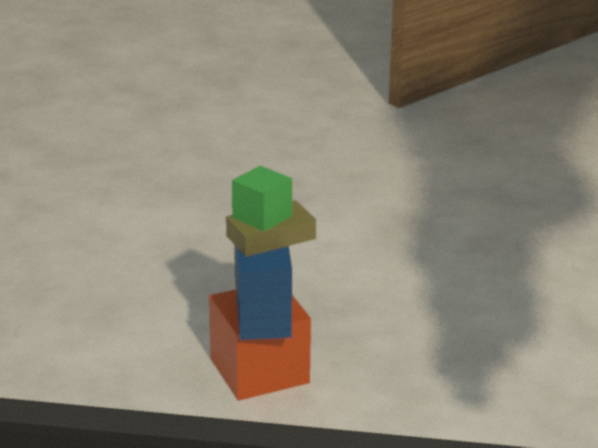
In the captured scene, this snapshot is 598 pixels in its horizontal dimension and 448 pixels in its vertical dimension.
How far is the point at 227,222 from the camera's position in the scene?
862 millimetres

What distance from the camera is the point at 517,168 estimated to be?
116.8 cm

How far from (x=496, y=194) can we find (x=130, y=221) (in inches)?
11.39

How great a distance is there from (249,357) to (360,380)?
7.9cm

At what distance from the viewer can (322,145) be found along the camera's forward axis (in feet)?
3.942

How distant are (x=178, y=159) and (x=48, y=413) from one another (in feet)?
2.212

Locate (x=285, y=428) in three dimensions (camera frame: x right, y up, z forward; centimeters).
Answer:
(-0.5, -7.3, 50.7)

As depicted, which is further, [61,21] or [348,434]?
[61,21]

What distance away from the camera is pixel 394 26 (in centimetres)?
123.1

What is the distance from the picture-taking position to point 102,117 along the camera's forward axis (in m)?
1.245

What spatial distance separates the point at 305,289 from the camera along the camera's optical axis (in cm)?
100.1

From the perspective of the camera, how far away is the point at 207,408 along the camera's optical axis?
2.888 ft

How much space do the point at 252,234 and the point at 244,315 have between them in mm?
49

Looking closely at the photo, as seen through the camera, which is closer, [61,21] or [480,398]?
[480,398]

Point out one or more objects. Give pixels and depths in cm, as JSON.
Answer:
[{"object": "cube", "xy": [262, 198], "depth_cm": 83.7}]

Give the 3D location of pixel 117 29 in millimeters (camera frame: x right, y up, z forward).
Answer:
(-182, 195, 1424)

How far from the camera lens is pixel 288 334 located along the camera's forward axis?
0.859 meters

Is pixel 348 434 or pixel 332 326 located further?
pixel 332 326
